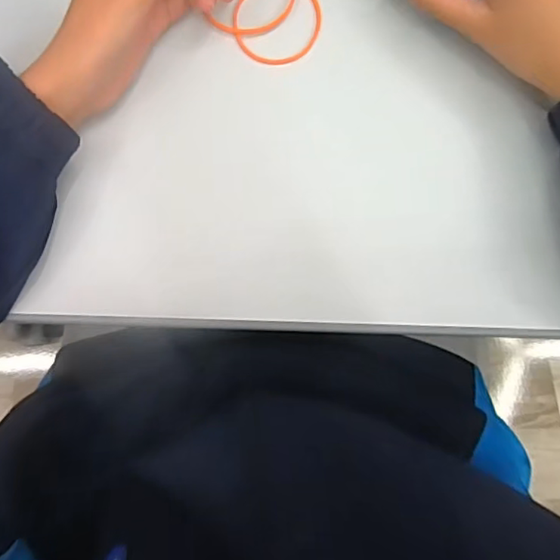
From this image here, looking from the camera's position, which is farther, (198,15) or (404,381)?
(404,381)

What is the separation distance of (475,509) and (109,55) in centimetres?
28.7

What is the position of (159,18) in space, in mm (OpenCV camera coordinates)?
(-75, -164, 317)

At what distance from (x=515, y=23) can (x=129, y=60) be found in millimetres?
221

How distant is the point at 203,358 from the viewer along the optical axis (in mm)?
436

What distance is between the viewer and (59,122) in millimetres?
274

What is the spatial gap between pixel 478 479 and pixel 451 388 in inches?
6.01

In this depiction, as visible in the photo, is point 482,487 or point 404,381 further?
point 404,381

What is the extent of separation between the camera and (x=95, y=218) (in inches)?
12.75

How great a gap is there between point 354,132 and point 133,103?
14.0 cm

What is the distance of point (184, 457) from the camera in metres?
0.330

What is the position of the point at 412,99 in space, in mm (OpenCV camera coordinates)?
(82, -117, 350)

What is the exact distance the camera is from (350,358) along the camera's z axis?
1.494 feet

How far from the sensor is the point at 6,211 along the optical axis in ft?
0.885

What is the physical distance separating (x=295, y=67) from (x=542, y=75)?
141 mm

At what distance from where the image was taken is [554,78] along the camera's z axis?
32.0 centimetres

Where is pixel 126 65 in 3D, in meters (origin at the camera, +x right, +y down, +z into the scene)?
(-0.089, -0.124, 0.296)

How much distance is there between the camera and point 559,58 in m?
0.312

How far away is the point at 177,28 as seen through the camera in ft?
1.073

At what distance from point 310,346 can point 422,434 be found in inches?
4.52
